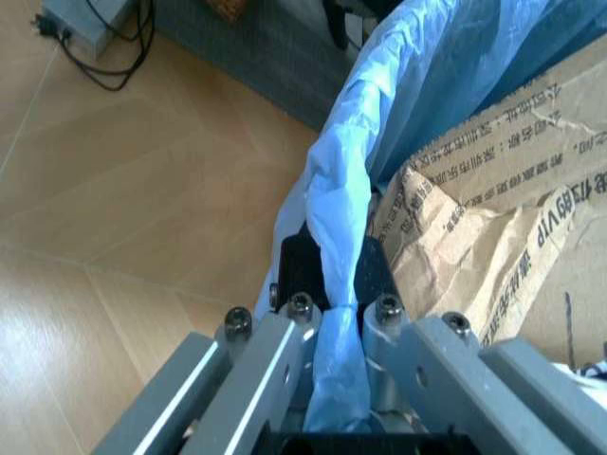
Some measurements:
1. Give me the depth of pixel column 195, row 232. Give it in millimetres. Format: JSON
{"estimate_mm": 856}
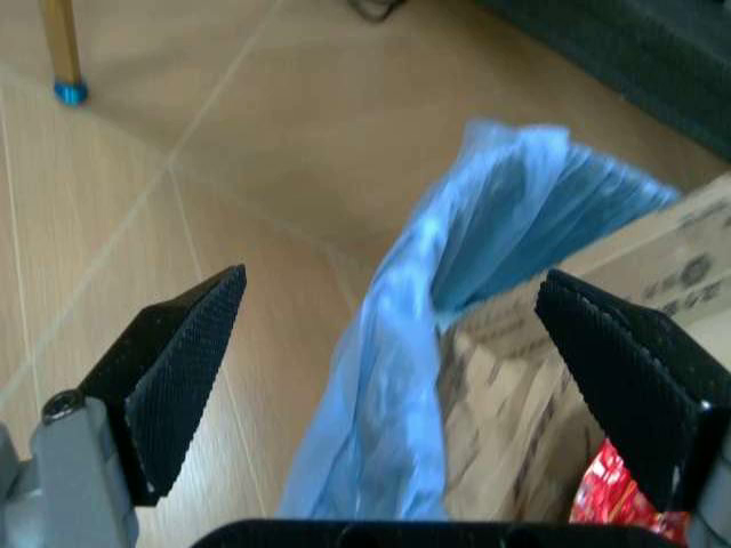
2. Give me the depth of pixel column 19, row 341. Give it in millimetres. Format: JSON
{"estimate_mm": 316}
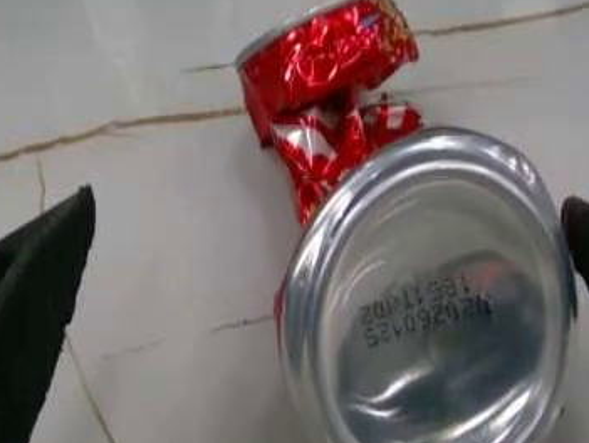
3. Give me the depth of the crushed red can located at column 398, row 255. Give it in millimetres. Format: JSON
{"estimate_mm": 108}
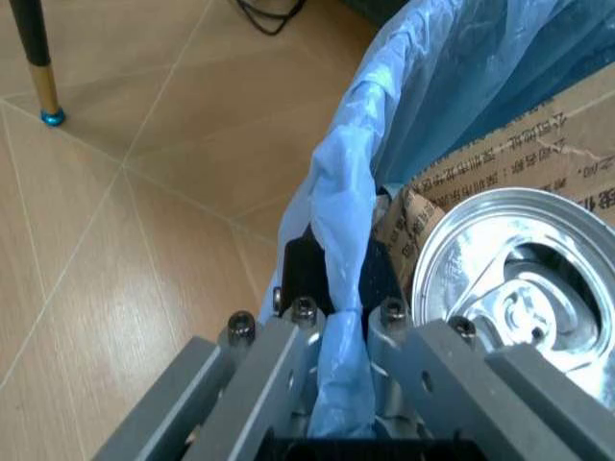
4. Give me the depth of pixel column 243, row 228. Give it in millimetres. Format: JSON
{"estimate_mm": 577}
